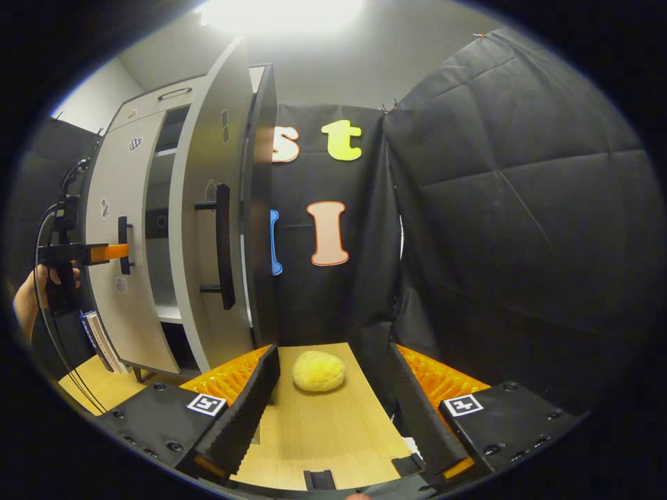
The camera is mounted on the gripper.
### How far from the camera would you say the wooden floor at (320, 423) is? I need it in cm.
Close to 40.5 cm.

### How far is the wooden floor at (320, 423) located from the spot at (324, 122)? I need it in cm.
Around 130.6 cm.

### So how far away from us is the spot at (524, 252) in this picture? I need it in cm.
Roughly 36.2 cm.

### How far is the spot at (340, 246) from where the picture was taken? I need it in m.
Somewhere near 0.933 m.

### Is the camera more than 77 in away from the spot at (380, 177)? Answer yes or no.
no

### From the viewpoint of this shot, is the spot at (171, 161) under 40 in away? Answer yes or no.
yes

